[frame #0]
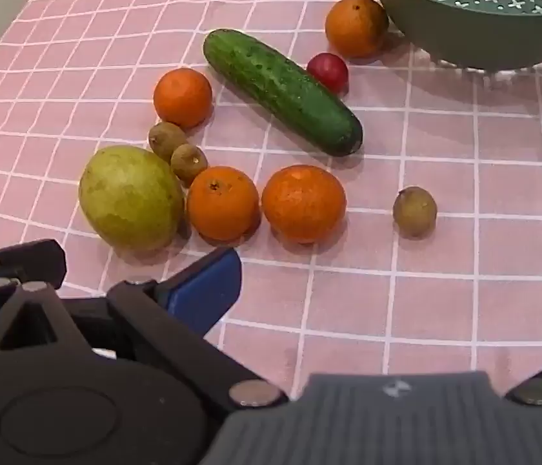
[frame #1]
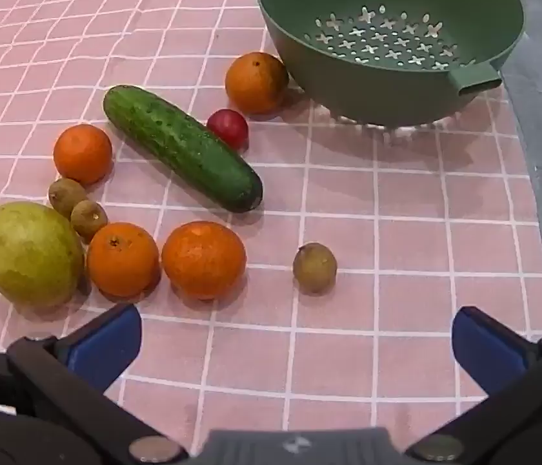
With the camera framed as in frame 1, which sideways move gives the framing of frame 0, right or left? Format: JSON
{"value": "left"}
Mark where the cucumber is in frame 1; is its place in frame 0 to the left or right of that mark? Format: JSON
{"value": "right"}
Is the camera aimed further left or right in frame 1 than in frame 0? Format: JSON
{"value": "right"}
